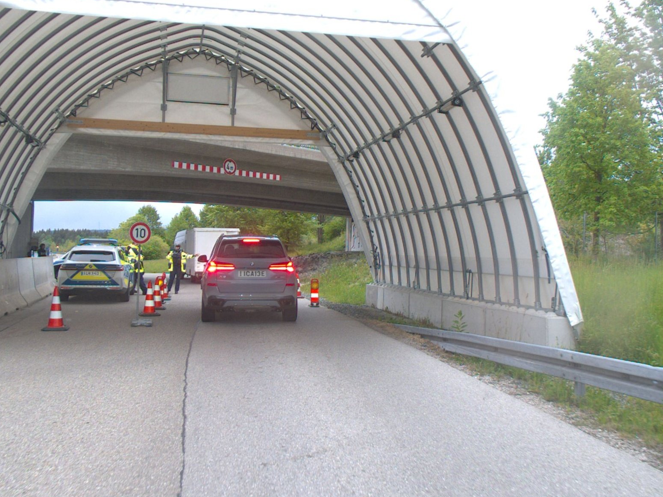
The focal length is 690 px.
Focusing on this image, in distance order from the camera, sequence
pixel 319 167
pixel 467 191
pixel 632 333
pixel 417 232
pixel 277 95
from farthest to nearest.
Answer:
pixel 319 167
pixel 277 95
pixel 417 232
pixel 467 191
pixel 632 333

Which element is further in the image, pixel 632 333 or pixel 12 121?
pixel 12 121

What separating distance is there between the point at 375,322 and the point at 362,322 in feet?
1.94

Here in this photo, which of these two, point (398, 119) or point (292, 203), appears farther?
point (292, 203)

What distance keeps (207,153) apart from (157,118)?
12787 millimetres

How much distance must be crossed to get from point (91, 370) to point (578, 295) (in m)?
7.01

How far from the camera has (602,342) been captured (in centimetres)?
1003

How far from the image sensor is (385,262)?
19512mm

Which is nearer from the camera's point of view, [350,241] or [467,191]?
[467,191]

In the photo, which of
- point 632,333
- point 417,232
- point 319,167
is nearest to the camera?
point 632,333

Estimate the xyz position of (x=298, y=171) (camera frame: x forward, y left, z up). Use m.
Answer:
(35.33, 1.69, 3.76)

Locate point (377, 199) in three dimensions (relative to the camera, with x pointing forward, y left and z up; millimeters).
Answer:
(18702, -1248, 1278)

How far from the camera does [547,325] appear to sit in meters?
10.4

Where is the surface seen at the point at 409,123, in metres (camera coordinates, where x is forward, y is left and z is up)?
(13.99, -1.57, 2.42)

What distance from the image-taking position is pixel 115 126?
18.5 meters

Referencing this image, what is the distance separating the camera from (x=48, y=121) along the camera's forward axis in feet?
55.3

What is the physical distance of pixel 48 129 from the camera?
1747 centimetres

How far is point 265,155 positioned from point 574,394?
26.4 meters

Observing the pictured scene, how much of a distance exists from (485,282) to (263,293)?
4333 millimetres

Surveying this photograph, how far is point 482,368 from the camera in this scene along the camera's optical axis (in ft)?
30.0

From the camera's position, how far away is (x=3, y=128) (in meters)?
14.4

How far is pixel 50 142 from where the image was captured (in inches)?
721

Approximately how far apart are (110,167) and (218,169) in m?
5.26
